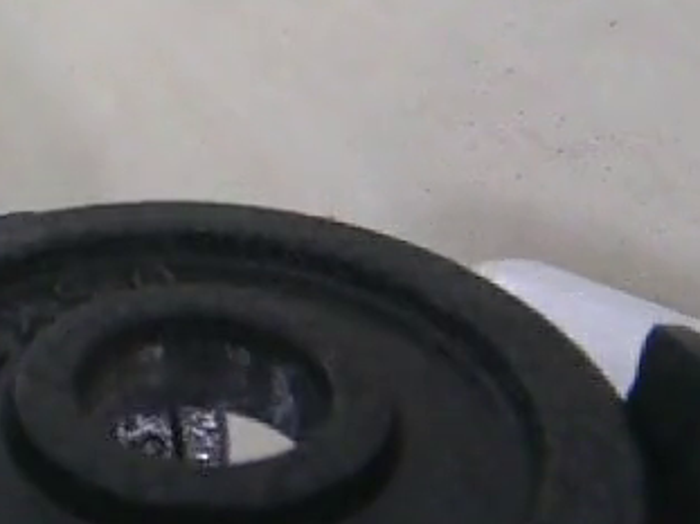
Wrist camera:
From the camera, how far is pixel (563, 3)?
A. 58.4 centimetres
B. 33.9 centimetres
B
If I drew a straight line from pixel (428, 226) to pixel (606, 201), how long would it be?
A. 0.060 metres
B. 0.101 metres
A
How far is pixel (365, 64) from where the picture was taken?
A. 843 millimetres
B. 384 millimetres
B
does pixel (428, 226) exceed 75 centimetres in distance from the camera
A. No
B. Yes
A
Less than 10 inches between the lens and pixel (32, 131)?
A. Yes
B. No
B
